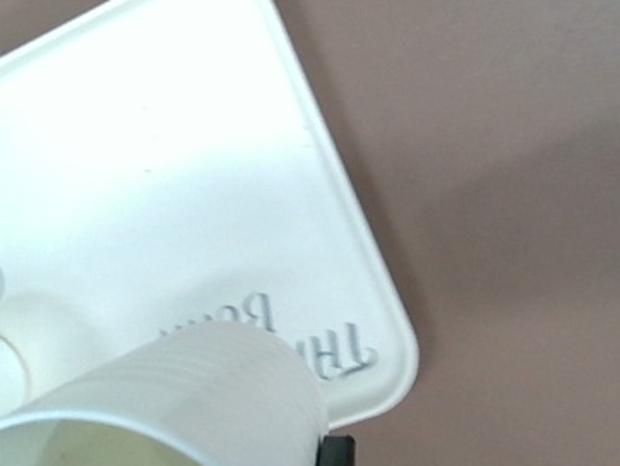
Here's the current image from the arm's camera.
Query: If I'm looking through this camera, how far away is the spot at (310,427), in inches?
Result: 6.4 in
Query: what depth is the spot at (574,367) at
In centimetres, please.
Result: 30.1 cm
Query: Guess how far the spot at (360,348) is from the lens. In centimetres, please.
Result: 32.0 cm
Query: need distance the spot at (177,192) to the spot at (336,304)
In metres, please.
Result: 0.094 m
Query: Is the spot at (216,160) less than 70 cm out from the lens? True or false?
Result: True
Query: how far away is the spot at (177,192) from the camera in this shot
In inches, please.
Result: 12.8 in
